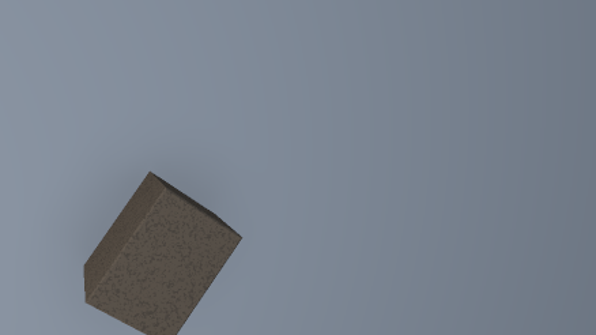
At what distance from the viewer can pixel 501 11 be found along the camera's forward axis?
381mm

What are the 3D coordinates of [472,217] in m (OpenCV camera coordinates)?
(0.122, 0.035, 0.394)

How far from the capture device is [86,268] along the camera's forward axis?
0.290 m

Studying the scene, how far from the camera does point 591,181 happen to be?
16.95 inches

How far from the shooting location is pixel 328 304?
1.183ft

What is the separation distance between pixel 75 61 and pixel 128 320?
0.134m

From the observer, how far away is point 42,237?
293 mm

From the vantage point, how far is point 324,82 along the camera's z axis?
34.1cm

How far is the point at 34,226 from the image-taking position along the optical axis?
0.291 m

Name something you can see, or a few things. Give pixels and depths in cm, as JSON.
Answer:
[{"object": "box", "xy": [158, 260], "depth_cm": 25.6}]

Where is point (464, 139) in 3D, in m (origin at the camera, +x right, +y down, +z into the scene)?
(0.112, -0.019, 0.383)

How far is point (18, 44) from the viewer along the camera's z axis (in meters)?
0.279
